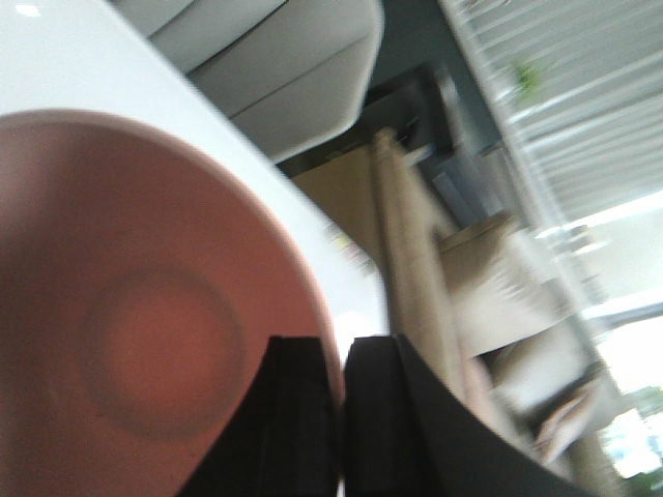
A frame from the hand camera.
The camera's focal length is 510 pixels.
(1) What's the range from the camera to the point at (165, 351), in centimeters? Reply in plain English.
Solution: Roughly 17.2 cm from the viewpoint.
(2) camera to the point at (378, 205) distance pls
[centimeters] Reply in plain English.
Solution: 149.3 cm from the camera.
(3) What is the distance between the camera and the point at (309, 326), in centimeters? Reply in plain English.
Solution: 14.2 cm.
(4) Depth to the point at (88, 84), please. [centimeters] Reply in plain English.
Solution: I'd estimate 46.9 cm.
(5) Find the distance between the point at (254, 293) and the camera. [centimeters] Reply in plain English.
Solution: 15.8 cm.
